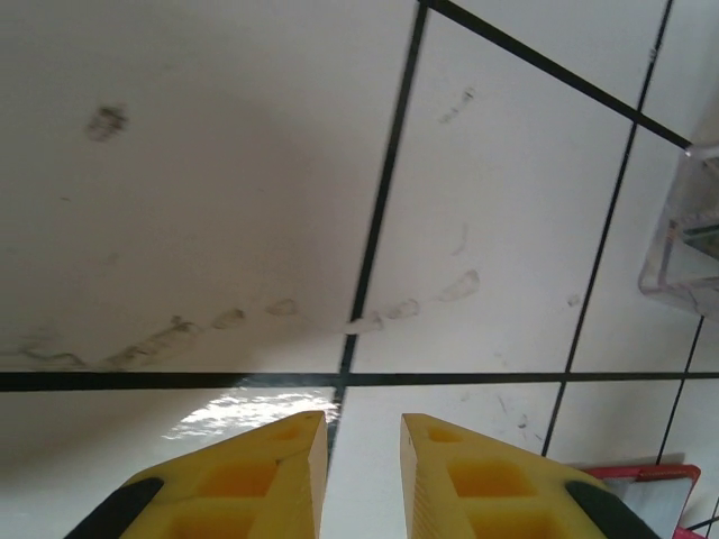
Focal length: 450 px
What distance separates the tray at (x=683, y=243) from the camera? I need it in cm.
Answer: Approximately 18.1 cm.
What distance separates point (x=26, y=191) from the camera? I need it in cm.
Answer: Approximately 7.8 cm.
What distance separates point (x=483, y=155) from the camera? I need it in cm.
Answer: Approximately 12.8 cm.
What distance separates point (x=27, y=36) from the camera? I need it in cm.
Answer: Approximately 7.4 cm.
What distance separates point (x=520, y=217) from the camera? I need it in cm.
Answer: Approximately 14.1 cm.
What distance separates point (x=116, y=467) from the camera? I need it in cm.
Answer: Approximately 9.6 cm.
